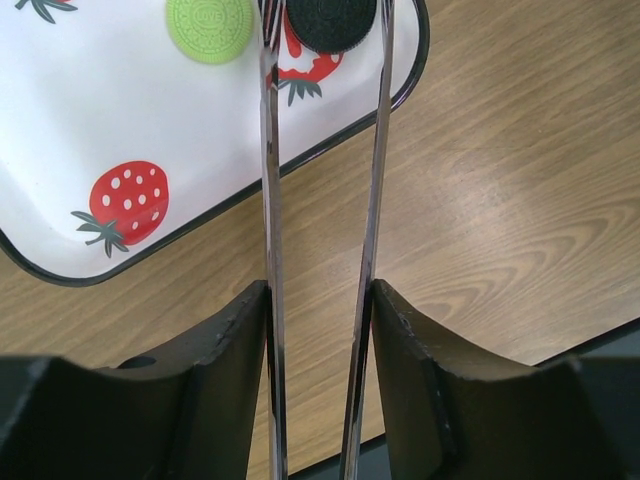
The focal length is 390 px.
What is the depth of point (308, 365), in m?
0.26
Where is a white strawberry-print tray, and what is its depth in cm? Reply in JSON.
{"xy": [130, 139], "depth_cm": 22.0}
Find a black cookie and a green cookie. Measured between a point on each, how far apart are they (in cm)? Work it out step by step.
Black cookie: pixel (327, 25), depth: about 19.9 cm
Green cookie: pixel (212, 30), depth: about 20.5 cm
Gap in the image plane: about 6.1 cm
Depth gap = 20.5 - 19.9 = 0.6 cm
Distance = sqrt(gap in the image plane^2 + depth gap^2) = sqrt(6.1^2 + 0.6^2) = 6.1 cm
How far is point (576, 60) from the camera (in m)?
0.21
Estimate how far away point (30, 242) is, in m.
0.23
